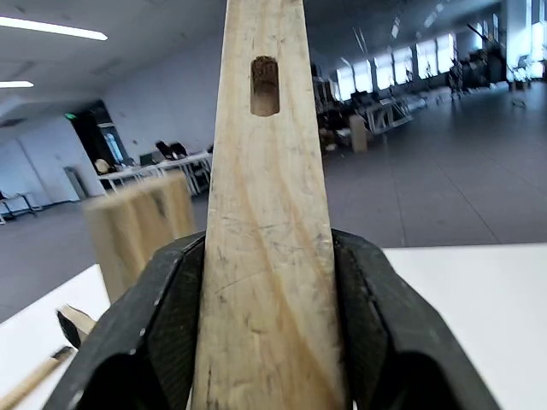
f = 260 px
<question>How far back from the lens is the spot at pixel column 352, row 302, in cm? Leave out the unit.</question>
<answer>6.4</answer>
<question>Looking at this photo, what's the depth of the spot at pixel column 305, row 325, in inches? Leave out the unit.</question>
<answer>2.7</answer>
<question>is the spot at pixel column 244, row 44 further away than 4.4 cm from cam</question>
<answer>yes</answer>
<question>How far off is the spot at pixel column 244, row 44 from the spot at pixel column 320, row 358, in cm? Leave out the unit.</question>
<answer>11.7</answer>
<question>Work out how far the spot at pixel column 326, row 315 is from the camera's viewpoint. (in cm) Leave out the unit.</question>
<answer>7.0</answer>
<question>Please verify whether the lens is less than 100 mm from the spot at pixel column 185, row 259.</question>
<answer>yes</answer>
